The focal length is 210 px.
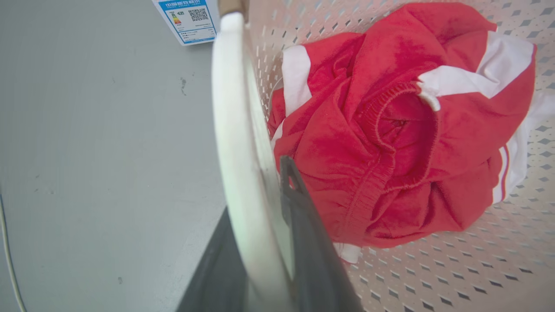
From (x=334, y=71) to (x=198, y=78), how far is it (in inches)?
13.72

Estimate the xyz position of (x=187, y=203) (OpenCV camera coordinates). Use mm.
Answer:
(-183, 111, 430)

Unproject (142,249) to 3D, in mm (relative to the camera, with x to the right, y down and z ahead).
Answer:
(-270, 202, 416)

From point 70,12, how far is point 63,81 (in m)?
0.179

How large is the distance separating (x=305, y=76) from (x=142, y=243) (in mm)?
448

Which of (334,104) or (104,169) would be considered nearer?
(334,104)

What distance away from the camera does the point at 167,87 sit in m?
0.463

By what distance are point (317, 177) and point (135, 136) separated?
426 millimetres

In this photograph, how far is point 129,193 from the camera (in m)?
0.433

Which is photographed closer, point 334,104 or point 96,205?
point 334,104

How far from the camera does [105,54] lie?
1.539 ft

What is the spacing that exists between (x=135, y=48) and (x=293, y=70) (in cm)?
45.1

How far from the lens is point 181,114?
0.457 metres

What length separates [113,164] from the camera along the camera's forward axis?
44.0cm

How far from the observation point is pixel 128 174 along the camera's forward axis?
0.438m

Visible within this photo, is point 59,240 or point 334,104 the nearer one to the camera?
point 334,104

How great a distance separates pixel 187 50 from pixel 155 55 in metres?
0.075

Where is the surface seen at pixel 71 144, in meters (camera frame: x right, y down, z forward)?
(-0.449, -0.011, 0.443)

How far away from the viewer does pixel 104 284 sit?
404 millimetres

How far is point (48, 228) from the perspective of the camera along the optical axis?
41.6 cm

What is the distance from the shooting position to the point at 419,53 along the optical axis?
0.603 ft
